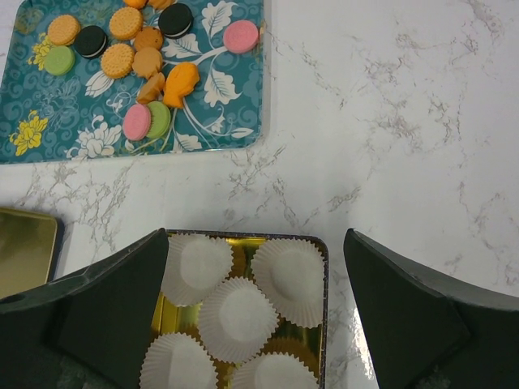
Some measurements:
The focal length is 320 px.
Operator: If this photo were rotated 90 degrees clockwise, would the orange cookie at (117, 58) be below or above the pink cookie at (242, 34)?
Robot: above
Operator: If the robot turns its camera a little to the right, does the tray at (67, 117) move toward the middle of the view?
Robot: no
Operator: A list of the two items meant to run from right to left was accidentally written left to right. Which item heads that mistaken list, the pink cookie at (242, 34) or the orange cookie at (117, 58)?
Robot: the orange cookie
